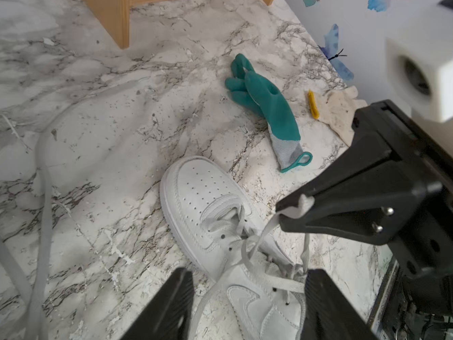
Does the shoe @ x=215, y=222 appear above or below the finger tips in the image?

above

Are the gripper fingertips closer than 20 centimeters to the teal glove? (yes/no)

no

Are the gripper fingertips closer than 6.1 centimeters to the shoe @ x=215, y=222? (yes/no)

no

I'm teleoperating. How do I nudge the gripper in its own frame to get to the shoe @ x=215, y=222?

3.3 centimeters left, 7.6 centimeters down, 11.1 centimeters forward

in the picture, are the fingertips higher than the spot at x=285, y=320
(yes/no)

yes

